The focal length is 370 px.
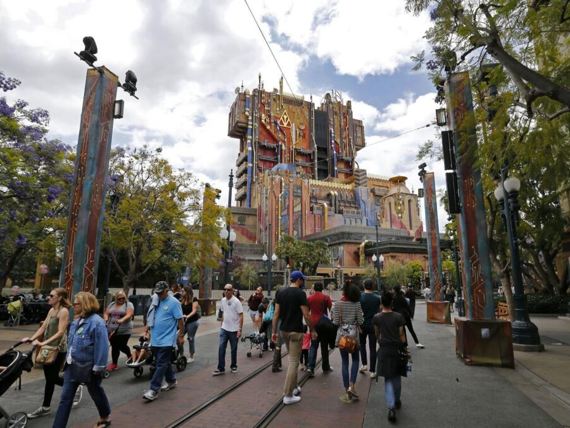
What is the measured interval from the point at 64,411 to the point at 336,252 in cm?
5386

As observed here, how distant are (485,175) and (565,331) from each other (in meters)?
6.80

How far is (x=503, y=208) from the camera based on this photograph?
10464 mm

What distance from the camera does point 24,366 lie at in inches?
190

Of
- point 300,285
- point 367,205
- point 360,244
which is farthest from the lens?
point 367,205

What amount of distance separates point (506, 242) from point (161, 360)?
16.1 meters

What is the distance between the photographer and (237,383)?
6639 mm

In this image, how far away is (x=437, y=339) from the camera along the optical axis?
40.4ft

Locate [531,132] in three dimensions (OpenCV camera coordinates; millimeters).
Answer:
(6106, -2019, 9192)

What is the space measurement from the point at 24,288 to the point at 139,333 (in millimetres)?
38609

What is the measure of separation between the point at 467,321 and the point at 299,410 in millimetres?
4934

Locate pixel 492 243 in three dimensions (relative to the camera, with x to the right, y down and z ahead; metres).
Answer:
(7.70, 1.09, 13.79)

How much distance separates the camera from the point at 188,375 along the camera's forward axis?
728 centimetres

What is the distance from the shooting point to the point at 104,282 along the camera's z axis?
26043 mm

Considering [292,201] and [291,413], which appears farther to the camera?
[292,201]

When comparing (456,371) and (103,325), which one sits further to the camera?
(456,371)

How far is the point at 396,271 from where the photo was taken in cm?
4514

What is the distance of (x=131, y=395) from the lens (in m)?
6.02

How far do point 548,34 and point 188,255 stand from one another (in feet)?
54.5

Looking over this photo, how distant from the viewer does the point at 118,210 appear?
16987 mm

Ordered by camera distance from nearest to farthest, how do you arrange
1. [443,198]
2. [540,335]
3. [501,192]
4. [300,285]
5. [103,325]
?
[103,325]
[300,285]
[501,192]
[540,335]
[443,198]

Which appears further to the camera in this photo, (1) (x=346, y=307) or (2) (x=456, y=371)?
(2) (x=456, y=371)

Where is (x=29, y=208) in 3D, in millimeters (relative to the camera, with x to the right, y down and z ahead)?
(-8919, -172, 13107)
